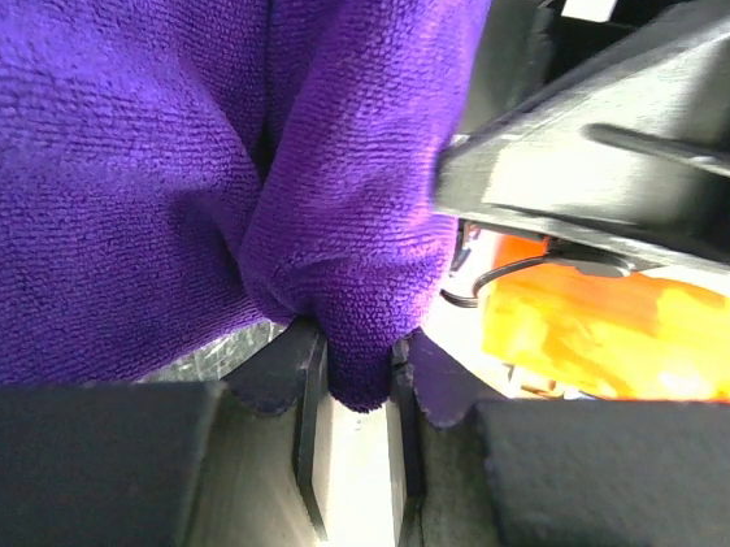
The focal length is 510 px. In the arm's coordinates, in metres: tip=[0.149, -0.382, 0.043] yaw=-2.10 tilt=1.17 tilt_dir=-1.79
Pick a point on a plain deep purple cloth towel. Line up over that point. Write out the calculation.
Plain deep purple cloth towel: at (130, 59)
Going straight down, the gripper lands at: (291, 284)
Gap right in the image ~ -0.039 m
Gap up in the image ~ 0.076 m
Image right, in the arm's axes = (cos(yaw), sin(yaw)) = (cos(-2.10), sin(-2.10)) = (-0.505, -0.863)
Image up, in the arm's axes = (-sin(yaw), cos(yaw)) = (0.863, -0.505)
Move = gap right * image right + gap up * image up = -0.039 * (-0.505, -0.863) + 0.076 * (0.863, -0.505) = (0.085, -0.005) m
New position = tip + move = (0.149, -0.382) + (0.085, -0.005) = (0.234, -0.387) m
Distance to move = sqrt(0.085**2 + (-0.005)**2) = 0.085 m
Lined up already (within 0.02 m)? 0.085 >= 0.02, so no
